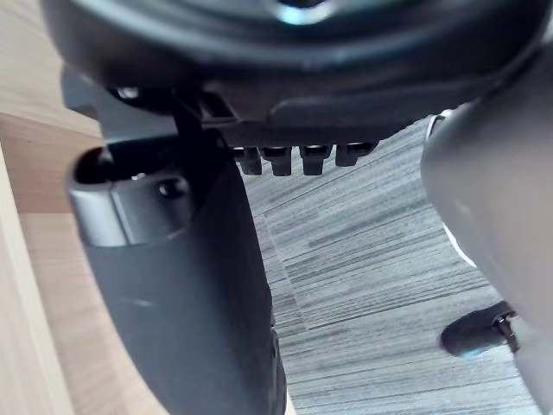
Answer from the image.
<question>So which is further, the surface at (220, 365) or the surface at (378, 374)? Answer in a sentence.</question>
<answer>The surface at (378, 374) sits farther back.</answer>
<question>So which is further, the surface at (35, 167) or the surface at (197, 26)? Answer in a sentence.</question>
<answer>The surface at (35, 167) sits farther back.</answer>
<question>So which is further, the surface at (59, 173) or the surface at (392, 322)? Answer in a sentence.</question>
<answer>The surface at (392, 322) sits farther back.</answer>
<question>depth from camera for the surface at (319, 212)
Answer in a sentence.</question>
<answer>It's 63.1 cm away.</answer>
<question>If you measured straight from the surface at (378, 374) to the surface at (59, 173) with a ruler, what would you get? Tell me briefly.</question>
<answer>75.9 cm</answer>
